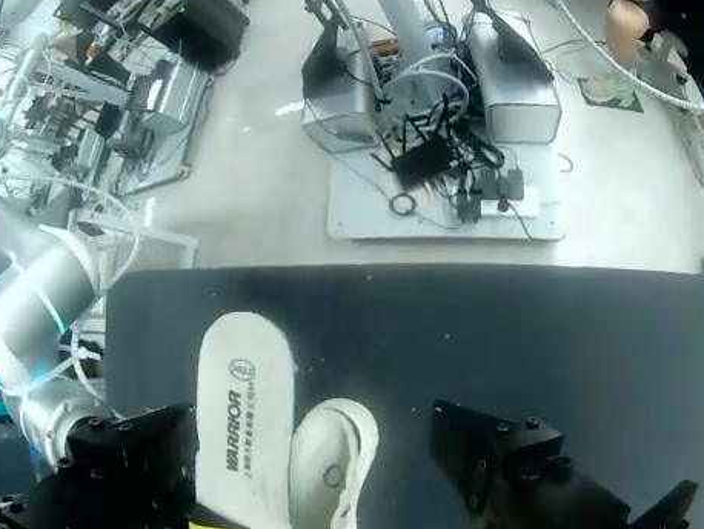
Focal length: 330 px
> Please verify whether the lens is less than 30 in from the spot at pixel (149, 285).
Yes.
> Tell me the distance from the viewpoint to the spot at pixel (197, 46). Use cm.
147.3 cm.
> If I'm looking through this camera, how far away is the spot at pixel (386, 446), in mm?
293 mm.
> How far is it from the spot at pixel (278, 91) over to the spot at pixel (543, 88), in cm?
120.3 cm.
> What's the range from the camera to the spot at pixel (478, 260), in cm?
94.8 cm.
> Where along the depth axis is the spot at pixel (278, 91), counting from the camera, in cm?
142.0 cm.
